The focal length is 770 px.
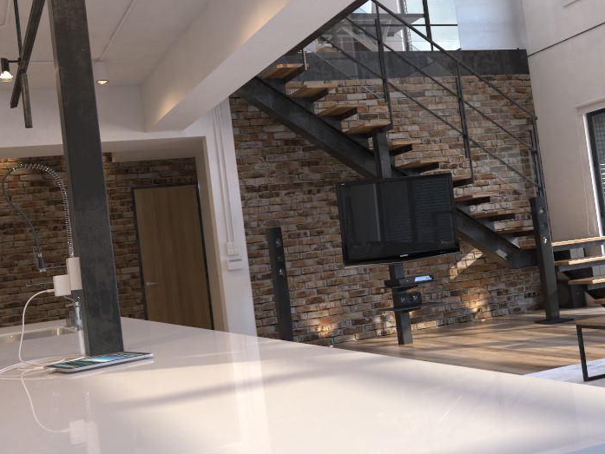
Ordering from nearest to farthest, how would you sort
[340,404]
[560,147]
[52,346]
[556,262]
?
[340,404], [52,346], [556,262], [560,147]

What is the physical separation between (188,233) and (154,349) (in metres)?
6.80

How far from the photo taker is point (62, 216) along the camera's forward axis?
27.6ft

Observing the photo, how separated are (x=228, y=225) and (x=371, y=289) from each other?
1.65 meters

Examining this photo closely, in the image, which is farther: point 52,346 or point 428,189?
point 428,189

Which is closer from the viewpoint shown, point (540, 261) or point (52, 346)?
point (52, 346)

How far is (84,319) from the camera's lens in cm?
226

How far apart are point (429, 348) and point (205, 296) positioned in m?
3.24

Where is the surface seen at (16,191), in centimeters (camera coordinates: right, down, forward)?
(-311, -39, 822)

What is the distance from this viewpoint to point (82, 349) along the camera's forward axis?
2.50 m

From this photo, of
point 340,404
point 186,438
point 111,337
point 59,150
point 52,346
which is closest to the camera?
point 186,438

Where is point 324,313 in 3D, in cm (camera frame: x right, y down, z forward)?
(21, 86, 766)

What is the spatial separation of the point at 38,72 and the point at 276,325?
10.4ft

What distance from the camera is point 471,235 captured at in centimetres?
788

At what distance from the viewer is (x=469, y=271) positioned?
839 centimetres

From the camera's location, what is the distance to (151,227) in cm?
878

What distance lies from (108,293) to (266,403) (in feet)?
3.88

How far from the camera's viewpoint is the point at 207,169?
24.1ft

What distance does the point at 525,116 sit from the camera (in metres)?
8.88

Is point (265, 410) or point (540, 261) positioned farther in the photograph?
point (540, 261)

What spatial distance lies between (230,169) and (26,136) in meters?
1.90

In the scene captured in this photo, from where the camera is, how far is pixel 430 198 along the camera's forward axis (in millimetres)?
7133

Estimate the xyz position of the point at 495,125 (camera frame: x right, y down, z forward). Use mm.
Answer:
(1844, -974, 7485)
